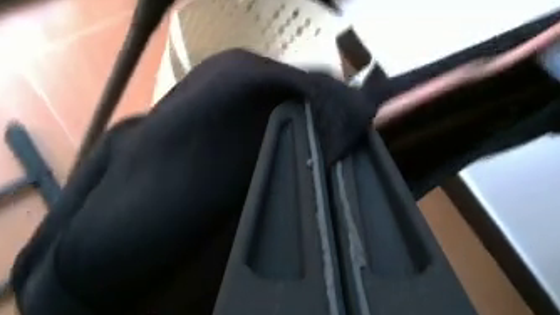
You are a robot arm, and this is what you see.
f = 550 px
Say how far the spot at (84, 4) is from the spot at (475, 34). (Unit: feet) Answer in JSON. Answer: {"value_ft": 3.1}
Please report the distance between the lens and the spot at (89, 61). (Unit: feet) Answer in JSON. Answer: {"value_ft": 4.1}
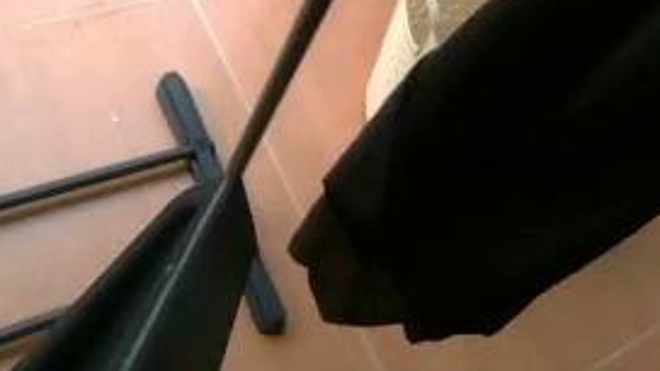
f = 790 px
Say how far the spot at (95, 246) is from the spot at (576, 330). (Unit: feet) Answer in JSON. Answer: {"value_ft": 2.4}
Please report the distance between the lens and the spot at (117, 88). (Unit: feet) Answer in JSON. Answer: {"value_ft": 3.9}
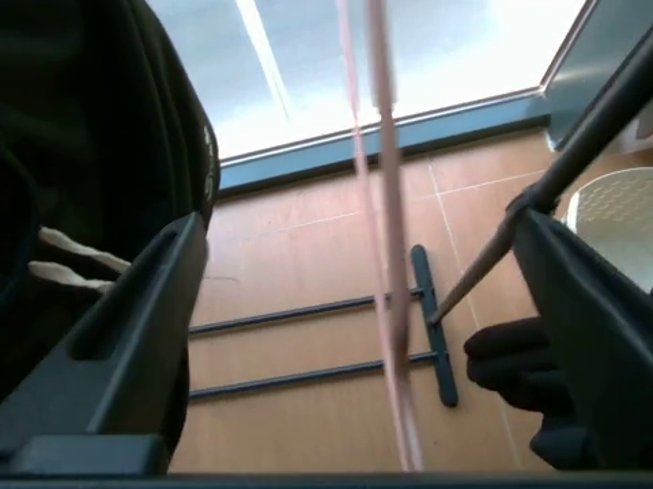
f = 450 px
Say how far the spot at (431, 334) is from the spot at (381, 329). (Unit: feet) Answer in JSON. Answer: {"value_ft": 0.4}
Please report the distance between the lens and the spot at (252, 374). (Unit: feet) Answer in JSON. Answer: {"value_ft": 3.6}
